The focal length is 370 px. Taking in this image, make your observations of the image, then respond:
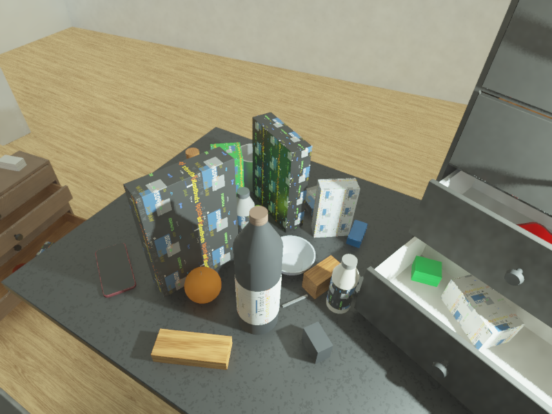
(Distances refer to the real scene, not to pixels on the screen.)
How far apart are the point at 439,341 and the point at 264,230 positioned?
367 millimetres

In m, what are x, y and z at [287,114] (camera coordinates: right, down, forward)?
(0.088, -0.710, 2.870)

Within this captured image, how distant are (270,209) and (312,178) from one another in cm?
21.7

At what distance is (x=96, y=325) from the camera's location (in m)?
0.78

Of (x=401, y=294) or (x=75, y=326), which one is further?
(x=75, y=326)

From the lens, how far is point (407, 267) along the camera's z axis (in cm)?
90.4

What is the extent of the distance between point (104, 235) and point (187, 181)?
1.346ft

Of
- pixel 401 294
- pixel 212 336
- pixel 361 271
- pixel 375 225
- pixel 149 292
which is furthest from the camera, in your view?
pixel 375 225

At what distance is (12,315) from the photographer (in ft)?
5.10

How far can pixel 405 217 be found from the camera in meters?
1.05

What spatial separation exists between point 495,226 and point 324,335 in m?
0.36

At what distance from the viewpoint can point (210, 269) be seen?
0.81 m

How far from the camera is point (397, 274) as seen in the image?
879 mm

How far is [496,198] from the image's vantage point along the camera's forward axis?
0.86m

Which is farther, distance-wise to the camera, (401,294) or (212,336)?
(212,336)

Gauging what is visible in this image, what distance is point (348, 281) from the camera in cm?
74.4

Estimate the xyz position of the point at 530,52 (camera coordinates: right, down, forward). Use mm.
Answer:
(366, -222, 535)
